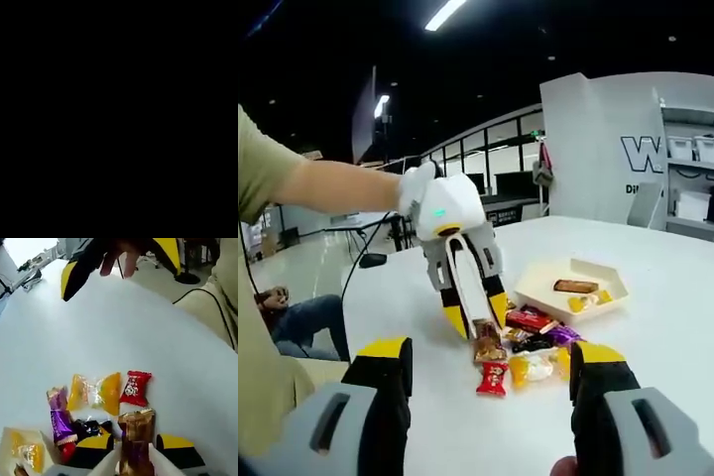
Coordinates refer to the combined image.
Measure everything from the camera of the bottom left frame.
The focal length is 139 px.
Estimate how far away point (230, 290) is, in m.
0.190
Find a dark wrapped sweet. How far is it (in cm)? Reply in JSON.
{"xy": [87, 428], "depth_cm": 15.3}
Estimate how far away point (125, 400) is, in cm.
15.5
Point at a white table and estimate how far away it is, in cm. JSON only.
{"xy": [196, 367], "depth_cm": 16.4}
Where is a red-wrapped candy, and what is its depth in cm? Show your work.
Location: (135, 386)
Endpoints: (133, 404), (140, 371)
Span in the image = sqrt((140 - 133)^2 + (404 - 371)^2) = 34 px
Physical span: about 4.0 cm
Depth = focal length * physical span / span in the image = 139 * 4.0 / 34 = 16.4 cm
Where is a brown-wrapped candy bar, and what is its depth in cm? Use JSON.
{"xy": [135, 446], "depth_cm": 12.6}
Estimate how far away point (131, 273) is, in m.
0.172
